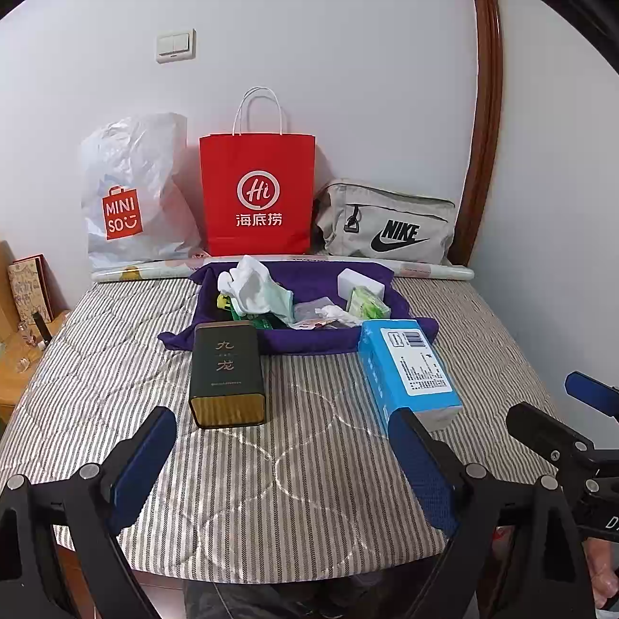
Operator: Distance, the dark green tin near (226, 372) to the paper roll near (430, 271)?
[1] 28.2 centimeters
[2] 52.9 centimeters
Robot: 2
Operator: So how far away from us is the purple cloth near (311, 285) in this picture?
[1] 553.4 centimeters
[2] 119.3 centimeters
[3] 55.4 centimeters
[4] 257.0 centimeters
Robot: 3
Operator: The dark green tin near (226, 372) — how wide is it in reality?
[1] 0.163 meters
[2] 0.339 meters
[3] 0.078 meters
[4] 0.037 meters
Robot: 3
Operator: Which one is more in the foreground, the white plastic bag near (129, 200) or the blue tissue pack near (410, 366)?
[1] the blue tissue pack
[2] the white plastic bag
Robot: 1
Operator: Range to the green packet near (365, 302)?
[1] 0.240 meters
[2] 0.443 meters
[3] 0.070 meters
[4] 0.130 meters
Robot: 2
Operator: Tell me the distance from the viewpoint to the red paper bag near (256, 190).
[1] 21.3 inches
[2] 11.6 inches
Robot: 1
